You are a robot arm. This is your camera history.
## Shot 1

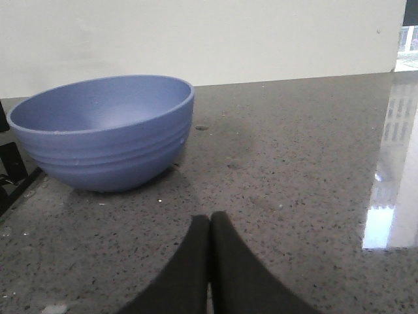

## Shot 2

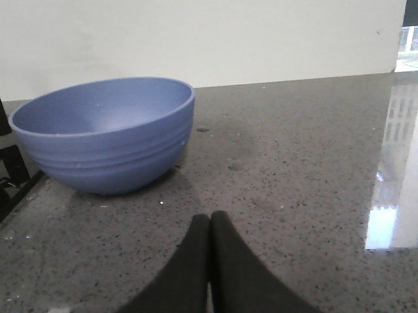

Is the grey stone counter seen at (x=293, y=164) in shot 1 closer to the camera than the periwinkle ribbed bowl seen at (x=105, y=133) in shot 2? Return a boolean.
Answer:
False
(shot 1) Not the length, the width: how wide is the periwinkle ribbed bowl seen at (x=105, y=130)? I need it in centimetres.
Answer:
12.1 centimetres
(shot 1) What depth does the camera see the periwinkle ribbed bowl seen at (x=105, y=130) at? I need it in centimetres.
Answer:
20.4 centimetres
